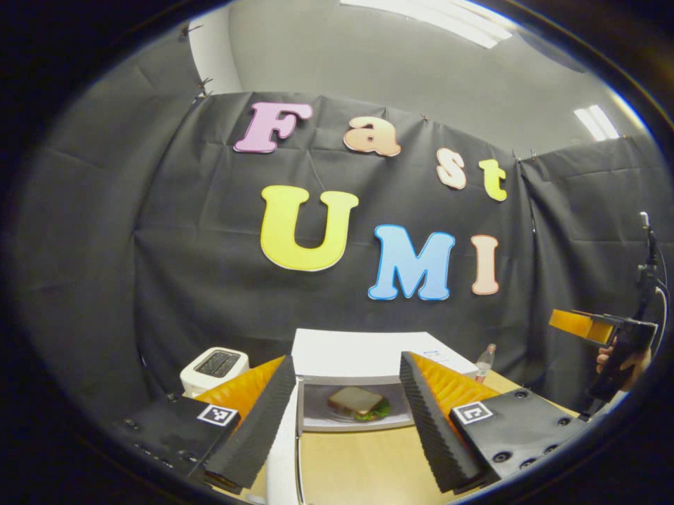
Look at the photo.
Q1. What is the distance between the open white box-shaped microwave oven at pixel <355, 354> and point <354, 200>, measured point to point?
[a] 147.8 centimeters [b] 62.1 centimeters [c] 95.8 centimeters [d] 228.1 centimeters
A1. [b] 62.1 centimeters

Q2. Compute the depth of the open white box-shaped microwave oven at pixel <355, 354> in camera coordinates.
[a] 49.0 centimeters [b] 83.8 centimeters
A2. [a] 49.0 centimeters

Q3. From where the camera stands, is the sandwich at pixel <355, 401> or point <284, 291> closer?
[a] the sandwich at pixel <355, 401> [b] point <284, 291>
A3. [a] the sandwich at pixel <355, 401>

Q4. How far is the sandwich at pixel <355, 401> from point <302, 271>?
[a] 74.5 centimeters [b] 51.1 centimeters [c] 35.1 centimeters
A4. [b] 51.1 centimeters

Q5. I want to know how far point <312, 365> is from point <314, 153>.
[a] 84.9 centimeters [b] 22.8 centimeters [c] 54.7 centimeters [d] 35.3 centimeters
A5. [a] 84.9 centimeters

